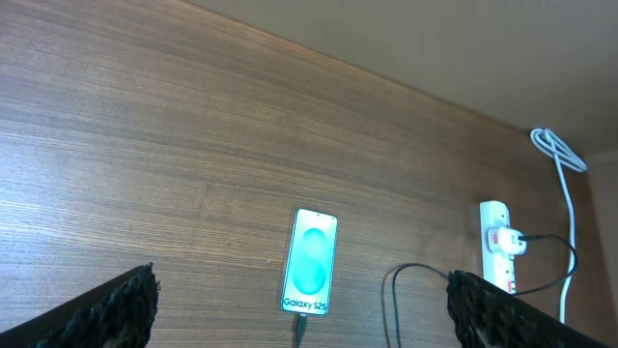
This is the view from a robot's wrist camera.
gap fingertips the phone at (307, 281) ... 374 millimeters
